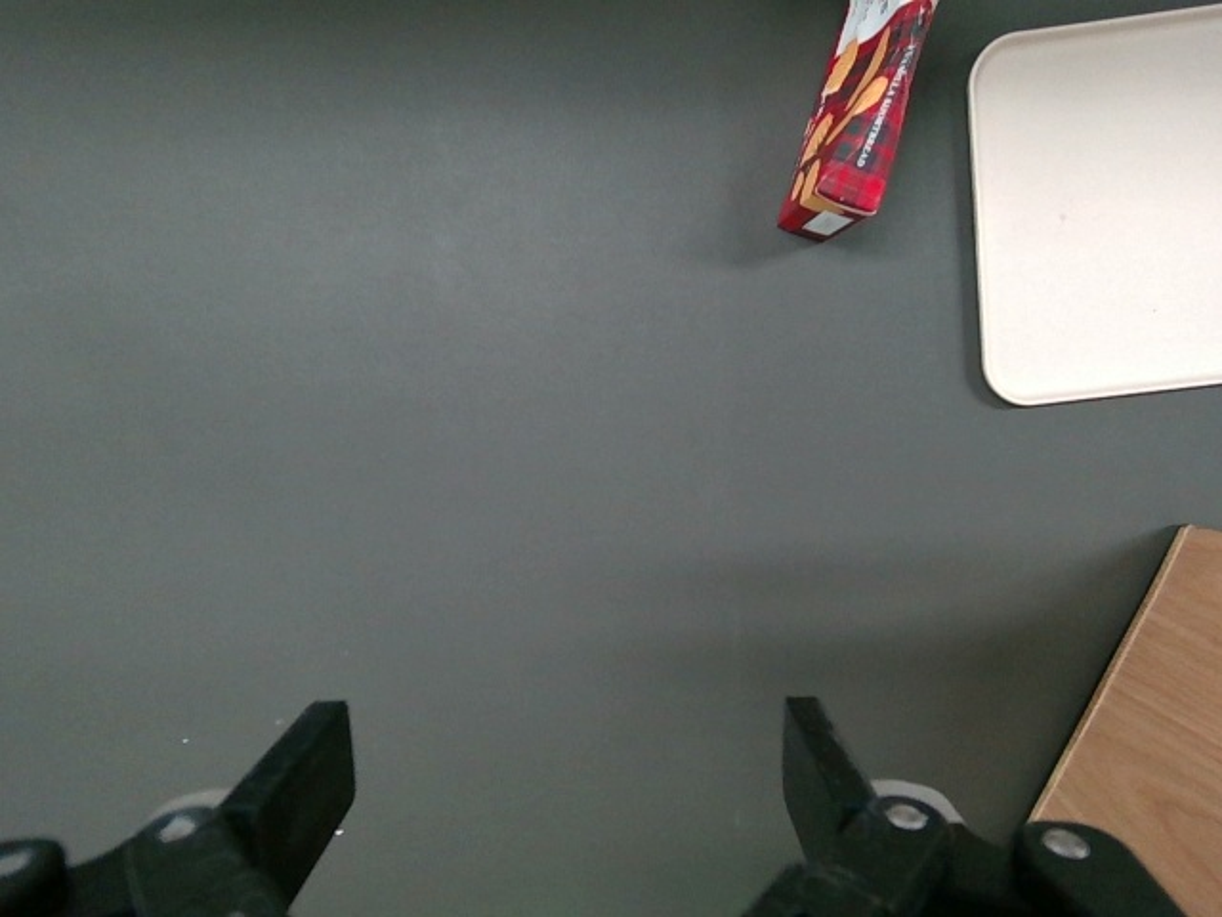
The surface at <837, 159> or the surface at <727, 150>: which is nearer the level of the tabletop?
the surface at <727, 150>

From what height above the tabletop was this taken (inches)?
approx. 22.5 inches

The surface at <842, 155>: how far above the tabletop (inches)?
approx. 3.9 inches

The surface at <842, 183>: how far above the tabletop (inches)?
approx. 3.9 inches

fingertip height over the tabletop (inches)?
approx. 16.4 inches

